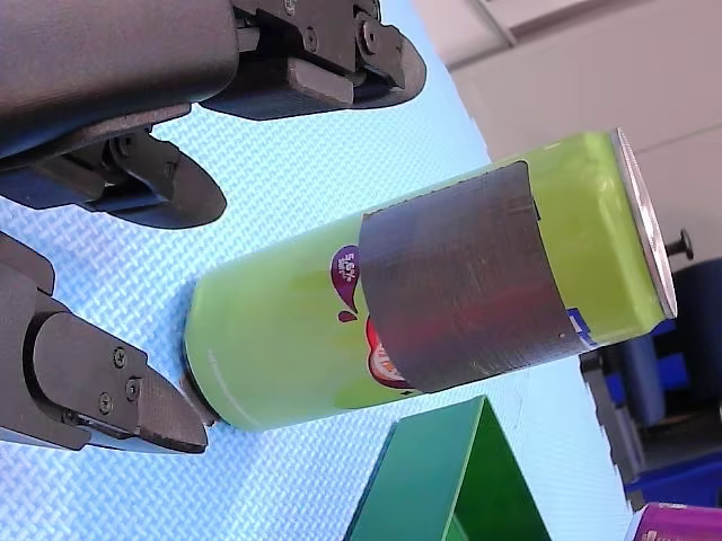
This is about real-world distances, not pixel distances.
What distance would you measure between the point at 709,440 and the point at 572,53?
59.81 inches

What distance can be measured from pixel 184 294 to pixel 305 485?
0.268 ft

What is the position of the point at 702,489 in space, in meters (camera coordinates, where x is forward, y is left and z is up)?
(2.490, -1.542, -0.706)

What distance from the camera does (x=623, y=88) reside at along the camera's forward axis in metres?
2.044

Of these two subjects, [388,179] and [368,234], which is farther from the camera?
[388,179]

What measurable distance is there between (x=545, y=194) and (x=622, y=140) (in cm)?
3.0

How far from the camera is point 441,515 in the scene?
26.2 centimetres

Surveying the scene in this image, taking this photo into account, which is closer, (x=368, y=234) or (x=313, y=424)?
(x=368, y=234)

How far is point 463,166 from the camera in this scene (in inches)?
21.32

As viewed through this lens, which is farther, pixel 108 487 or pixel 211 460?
pixel 211 460

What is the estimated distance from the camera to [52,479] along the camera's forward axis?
180 millimetres

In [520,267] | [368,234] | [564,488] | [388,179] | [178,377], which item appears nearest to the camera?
[520,267]

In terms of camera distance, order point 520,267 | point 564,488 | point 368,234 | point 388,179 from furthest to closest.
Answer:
point 564,488 → point 388,179 → point 368,234 → point 520,267

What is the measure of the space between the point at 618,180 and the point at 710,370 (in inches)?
86.30

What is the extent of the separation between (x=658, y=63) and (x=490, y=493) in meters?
2.062

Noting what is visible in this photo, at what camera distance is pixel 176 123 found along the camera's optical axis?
264mm

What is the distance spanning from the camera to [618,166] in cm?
16.5

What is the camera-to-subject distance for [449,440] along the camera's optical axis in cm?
30.1

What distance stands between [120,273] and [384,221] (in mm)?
80

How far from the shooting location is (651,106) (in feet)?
6.653

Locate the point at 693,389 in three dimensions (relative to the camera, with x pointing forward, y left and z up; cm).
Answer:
(211.2, -123.0, -25.7)

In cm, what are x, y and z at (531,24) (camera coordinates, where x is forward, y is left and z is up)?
(208.5, -68.9, 87.2)

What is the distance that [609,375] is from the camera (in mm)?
2016
